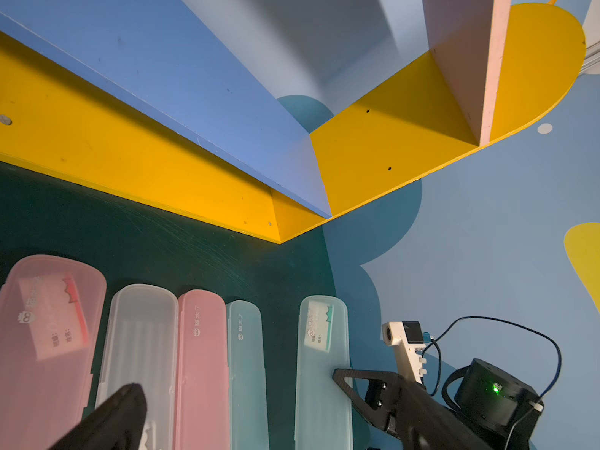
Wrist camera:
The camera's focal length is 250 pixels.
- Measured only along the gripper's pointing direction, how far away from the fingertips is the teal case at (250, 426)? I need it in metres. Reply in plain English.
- 0.144 m from the fingertips.
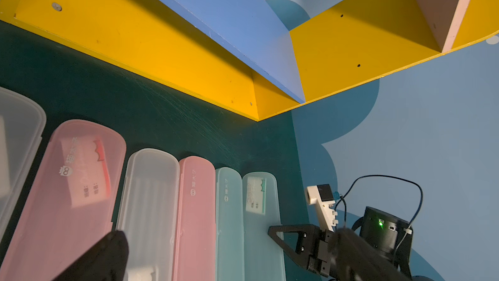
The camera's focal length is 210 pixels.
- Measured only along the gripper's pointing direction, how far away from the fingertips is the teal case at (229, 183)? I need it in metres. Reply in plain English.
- 0.239 m from the fingertips.
